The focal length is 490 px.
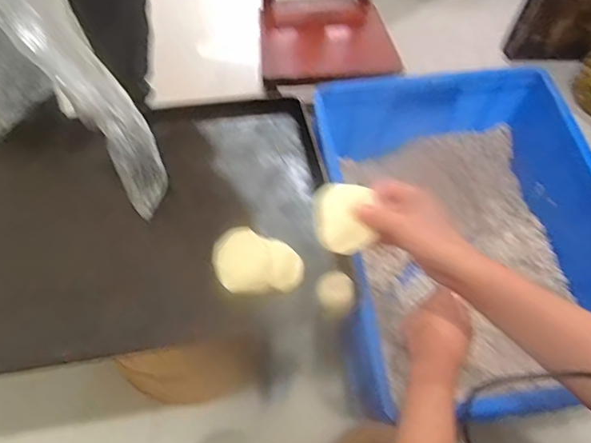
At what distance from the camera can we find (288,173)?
75.2 centimetres

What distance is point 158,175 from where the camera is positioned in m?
0.625

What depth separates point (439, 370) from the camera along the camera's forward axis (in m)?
0.494

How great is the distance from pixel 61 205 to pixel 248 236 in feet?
0.934

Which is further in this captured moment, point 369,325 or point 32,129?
point 32,129

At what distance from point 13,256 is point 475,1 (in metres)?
1.730

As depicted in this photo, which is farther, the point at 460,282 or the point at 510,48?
the point at 510,48

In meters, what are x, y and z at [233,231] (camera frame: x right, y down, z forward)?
(-0.083, 0.013, 0.659)

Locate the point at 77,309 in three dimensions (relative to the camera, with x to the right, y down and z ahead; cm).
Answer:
(-28.8, 11.5, 64.4)

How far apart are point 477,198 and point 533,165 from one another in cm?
10.9

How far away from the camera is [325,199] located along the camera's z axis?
0.496m

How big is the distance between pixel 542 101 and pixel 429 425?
58.4 cm

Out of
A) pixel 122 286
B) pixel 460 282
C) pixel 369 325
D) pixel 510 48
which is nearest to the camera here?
pixel 460 282

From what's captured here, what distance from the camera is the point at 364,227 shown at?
0.498 metres

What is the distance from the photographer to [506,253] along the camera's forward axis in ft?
2.819

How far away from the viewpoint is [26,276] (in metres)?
0.645

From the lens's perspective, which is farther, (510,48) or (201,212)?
(510,48)

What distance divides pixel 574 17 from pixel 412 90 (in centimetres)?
86.3

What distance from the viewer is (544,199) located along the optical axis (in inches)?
33.09

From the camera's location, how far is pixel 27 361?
59.4cm

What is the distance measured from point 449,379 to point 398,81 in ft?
1.633

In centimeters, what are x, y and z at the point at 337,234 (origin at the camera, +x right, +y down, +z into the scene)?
(4.1, 1.3, 49.5)

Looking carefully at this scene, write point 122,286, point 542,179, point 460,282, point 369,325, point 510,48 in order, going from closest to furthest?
point 460,282 → point 369,325 → point 122,286 → point 542,179 → point 510,48
